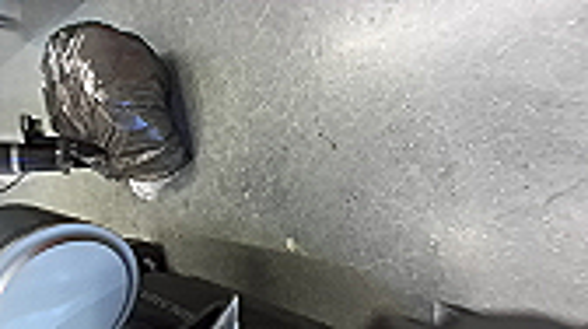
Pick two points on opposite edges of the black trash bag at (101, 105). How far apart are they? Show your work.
Physical span ≈ 22.4 cm
Endpoints: (53, 118), (165, 90)
Span in pixels = √((165 − 53)² + (118 − 90)²) = 115 px
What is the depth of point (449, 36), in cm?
34.9
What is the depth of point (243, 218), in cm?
55.4
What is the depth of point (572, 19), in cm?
29.0
